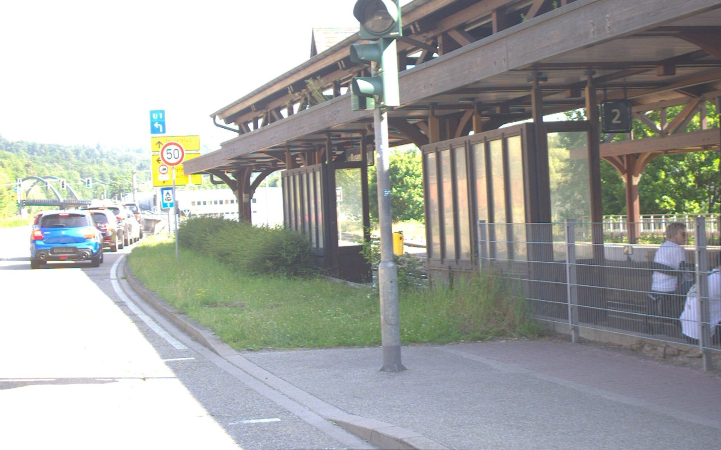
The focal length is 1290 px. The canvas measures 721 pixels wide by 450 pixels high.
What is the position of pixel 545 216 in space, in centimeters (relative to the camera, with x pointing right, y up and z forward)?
(213, 5, 1463)

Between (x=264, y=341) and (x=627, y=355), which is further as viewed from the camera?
(x=264, y=341)

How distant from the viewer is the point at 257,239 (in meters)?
25.2

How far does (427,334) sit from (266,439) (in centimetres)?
532

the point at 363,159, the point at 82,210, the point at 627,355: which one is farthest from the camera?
the point at 82,210

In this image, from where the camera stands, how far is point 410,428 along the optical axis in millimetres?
8228

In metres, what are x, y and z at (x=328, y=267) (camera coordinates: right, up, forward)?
(-0.53, -0.84, 22.99)

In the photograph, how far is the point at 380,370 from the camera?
37.9 ft

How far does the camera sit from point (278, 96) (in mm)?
35857

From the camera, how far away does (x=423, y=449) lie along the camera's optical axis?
740 centimetres

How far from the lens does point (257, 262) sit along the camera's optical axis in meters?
23.6

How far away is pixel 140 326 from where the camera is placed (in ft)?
52.9

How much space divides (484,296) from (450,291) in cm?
81

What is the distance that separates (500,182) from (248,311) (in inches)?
138

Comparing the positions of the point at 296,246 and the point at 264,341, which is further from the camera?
the point at 296,246

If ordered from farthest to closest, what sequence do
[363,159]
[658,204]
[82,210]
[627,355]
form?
[658,204] > [82,210] > [363,159] > [627,355]

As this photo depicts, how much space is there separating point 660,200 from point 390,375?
4105 centimetres

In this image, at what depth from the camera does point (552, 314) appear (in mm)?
13696

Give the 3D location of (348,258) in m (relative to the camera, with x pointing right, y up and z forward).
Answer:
(-0.18, -0.72, 24.36)

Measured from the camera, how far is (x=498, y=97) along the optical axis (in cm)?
1772

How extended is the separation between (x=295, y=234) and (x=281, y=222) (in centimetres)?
433

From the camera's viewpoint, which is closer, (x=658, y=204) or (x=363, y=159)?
(x=363, y=159)

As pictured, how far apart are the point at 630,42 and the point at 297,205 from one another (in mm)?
16271
